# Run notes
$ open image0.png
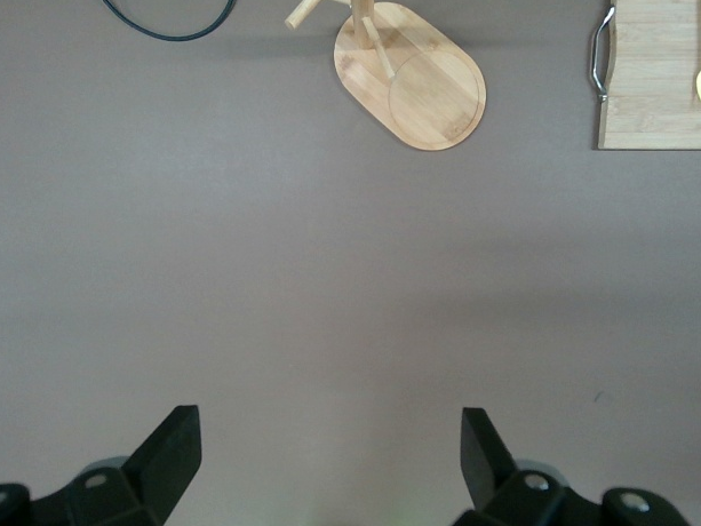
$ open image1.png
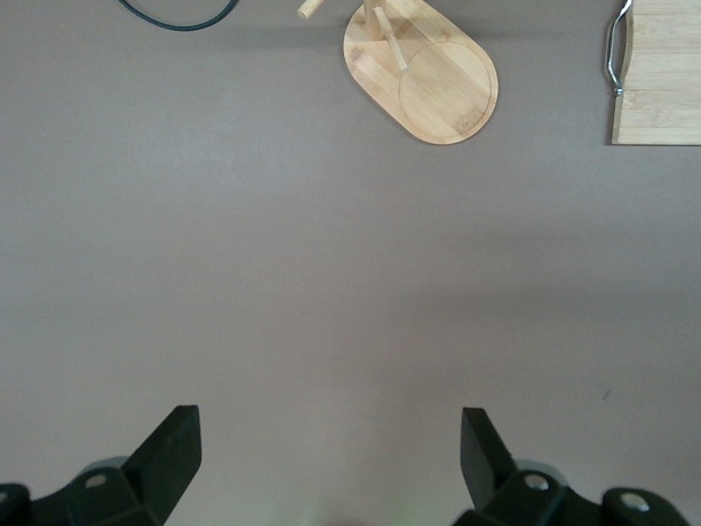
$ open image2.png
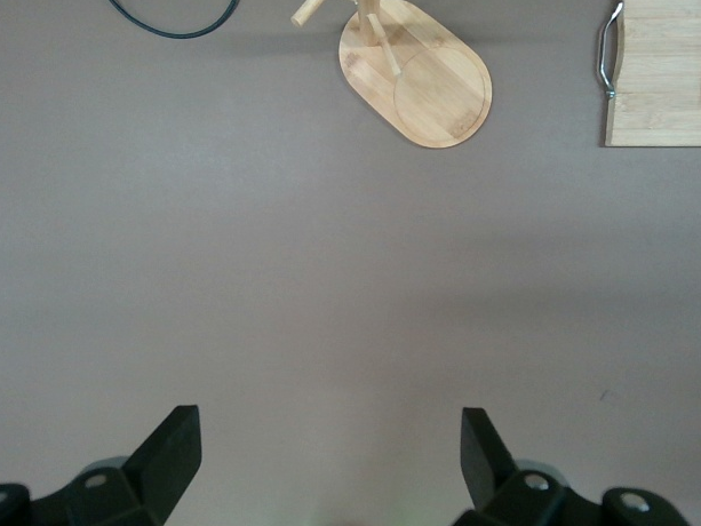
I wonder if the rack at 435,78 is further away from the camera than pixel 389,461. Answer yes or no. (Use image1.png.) No
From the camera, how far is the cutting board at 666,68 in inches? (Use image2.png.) The distance from the camera to the cutting board at 666,68 comes out to 21.9in.
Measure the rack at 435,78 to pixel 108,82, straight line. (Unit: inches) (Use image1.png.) Taking depth into account, the rack at 435,78 and pixel 108,82 are 17.4in apart.
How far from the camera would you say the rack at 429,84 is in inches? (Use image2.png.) Measured from the camera, the rack at 429,84 is 22.8in away.
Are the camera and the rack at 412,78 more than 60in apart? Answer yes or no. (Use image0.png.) No
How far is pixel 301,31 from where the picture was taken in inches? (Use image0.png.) Pixel 301,31 lies at roughly 23.3in from the camera.
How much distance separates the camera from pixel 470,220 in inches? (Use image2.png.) The z-distance from the camera to pixel 470,220 is 24.3in.
